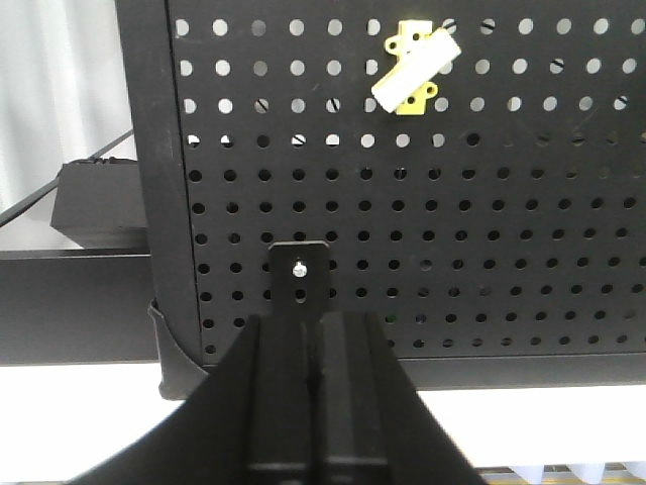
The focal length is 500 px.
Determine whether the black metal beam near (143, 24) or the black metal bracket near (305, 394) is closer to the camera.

the black metal bracket

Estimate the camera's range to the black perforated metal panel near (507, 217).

242 mm

